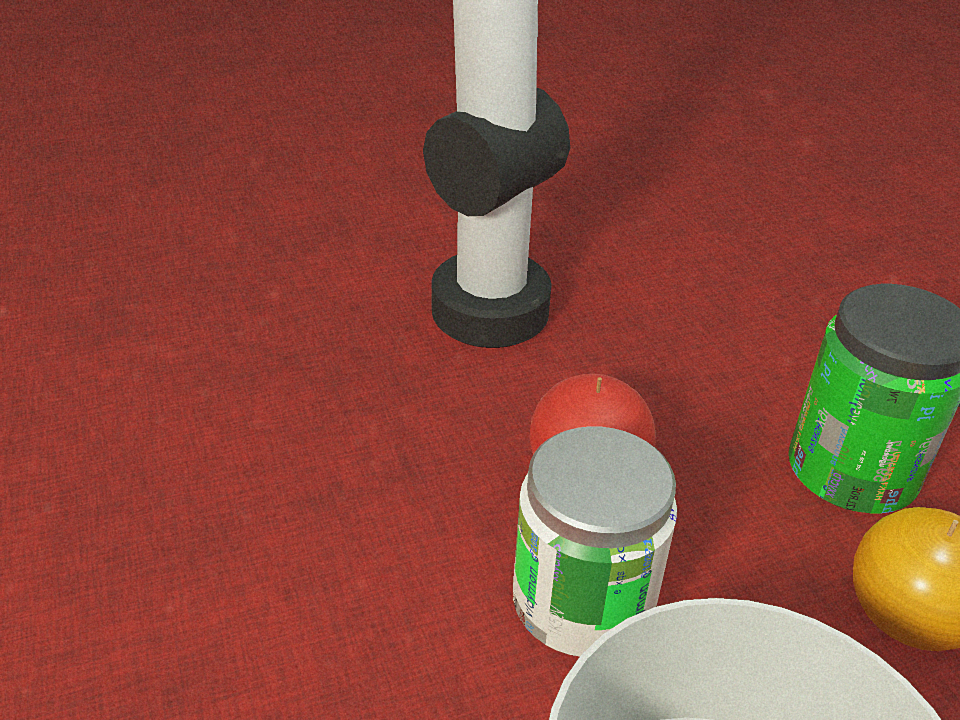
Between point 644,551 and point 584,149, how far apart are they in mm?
602

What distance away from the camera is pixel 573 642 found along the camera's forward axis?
523 millimetres

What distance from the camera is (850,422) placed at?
58.3cm

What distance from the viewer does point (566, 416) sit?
589mm

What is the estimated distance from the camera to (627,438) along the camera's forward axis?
0.519m

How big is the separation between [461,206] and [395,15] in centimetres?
69.5

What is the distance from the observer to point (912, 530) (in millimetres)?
523

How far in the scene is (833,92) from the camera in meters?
1.127

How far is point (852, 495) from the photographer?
0.610m

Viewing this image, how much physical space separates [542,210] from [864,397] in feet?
1.334

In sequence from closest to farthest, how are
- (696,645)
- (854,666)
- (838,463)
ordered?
1. (854,666)
2. (696,645)
3. (838,463)

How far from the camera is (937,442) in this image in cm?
58.9

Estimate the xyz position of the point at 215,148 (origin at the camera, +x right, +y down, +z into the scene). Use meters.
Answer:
(-0.264, -0.211, 0.980)

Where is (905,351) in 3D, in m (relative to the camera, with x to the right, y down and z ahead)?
(0.238, -0.005, 0.550)

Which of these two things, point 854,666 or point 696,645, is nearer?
point 854,666

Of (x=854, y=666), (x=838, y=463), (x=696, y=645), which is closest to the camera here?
(x=854, y=666)

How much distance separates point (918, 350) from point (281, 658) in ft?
1.280

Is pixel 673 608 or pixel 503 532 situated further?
pixel 503 532

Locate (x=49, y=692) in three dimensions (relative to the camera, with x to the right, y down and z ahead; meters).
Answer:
(-0.223, 0.173, 0.511)

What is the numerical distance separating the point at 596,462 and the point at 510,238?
0.246m

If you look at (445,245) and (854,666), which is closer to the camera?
(854,666)

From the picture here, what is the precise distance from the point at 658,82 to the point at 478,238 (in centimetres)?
53.3

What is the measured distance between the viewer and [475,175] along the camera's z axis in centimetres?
65.7
